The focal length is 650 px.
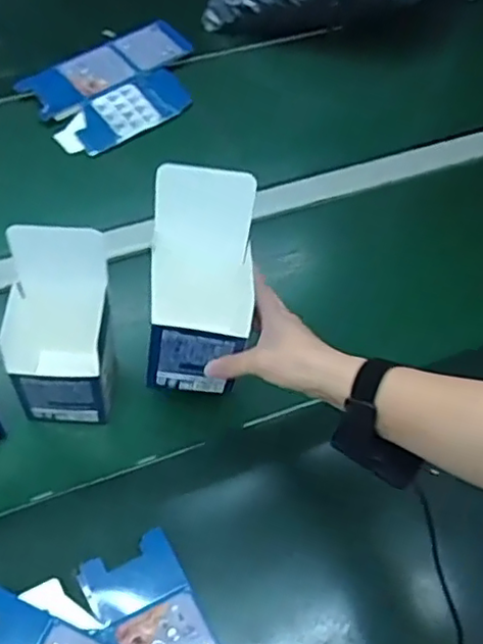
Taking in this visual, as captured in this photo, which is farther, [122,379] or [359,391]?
[122,379]

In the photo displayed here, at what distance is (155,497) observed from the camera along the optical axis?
59.4 centimetres

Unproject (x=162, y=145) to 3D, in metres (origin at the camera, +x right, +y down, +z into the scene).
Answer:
(-0.106, -0.223, 0.859)

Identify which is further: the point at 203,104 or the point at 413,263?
the point at 413,263

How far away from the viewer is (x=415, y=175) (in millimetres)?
885

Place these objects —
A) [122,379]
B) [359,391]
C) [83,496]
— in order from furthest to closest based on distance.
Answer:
[122,379] → [83,496] → [359,391]

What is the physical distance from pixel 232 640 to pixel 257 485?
0.504 feet

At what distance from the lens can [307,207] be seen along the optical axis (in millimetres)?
835

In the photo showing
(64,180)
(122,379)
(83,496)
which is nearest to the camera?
(83,496)

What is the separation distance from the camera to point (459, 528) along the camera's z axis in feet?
2.052

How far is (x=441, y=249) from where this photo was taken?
1.006 meters

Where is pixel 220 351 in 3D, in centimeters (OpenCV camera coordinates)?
(-2.0, 2.8, 55.4)

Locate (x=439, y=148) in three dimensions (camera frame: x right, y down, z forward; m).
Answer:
(0.255, -0.221, 0.905)

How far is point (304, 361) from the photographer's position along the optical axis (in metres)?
0.521

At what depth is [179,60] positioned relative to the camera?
2.973 ft

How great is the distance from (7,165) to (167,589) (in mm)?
562

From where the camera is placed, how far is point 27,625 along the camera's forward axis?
0.493 meters

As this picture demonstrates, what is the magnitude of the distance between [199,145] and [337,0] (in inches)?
10.66

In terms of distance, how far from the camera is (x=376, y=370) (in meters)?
0.512

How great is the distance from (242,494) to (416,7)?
2.481 feet

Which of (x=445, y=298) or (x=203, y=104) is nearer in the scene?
(x=203, y=104)

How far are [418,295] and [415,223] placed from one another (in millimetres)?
136
